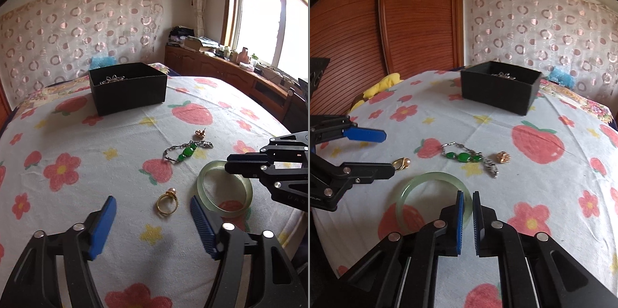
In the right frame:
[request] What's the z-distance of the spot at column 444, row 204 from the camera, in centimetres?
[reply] 12.7
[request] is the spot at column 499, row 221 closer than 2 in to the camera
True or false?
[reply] false
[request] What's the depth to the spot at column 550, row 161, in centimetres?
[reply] 15.5
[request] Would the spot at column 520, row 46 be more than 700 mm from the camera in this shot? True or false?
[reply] true
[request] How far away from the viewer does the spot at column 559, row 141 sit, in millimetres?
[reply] 178
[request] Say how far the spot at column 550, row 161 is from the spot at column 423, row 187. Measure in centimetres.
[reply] 14.9
